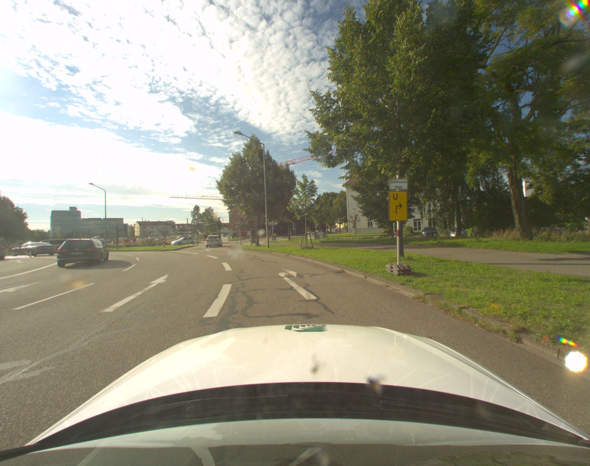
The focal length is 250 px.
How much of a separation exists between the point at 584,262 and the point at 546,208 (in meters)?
17.1

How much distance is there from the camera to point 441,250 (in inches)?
537

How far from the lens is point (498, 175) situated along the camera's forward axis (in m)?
19.0

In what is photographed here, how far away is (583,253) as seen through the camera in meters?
9.89

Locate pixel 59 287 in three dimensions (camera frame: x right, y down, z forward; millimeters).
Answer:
(-7276, 1647, 8088)

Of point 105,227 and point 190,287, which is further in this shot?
point 105,227

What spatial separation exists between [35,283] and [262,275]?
297 inches

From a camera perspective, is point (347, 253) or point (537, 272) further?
point (347, 253)

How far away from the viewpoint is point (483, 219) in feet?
71.2

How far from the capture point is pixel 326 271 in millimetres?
9484

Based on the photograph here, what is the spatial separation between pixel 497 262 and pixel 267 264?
9313 millimetres

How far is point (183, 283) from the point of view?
8007 mm

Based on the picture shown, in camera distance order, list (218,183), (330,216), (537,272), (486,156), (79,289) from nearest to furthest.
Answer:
(537,272), (79,289), (486,156), (218,183), (330,216)

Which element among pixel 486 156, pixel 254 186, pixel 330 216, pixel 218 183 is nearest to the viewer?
pixel 486 156

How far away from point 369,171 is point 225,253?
526 inches

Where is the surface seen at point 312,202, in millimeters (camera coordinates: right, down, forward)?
(1376, -2409, 20359)

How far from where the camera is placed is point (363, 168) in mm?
11744

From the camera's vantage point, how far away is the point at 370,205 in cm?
2233

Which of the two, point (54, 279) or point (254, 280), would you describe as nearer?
point (254, 280)

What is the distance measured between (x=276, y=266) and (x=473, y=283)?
7.44 m

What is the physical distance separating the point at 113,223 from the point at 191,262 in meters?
27.4

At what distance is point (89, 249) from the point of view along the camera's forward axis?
13.5 metres

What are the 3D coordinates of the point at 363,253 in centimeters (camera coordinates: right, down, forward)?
(380, 111, 1400)
